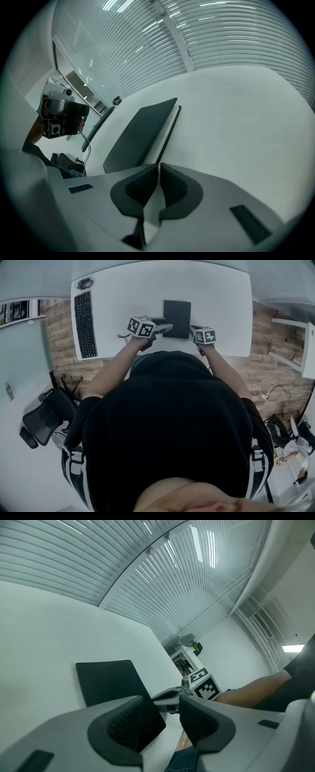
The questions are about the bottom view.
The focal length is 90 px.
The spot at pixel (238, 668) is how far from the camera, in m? Around 3.196 metres
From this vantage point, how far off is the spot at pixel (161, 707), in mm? Around 218 millimetres
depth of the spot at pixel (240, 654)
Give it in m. Around 3.199 metres
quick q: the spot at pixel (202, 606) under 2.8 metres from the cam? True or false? True
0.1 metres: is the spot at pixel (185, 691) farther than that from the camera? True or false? True
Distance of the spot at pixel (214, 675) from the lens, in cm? Around 341.3 centimetres
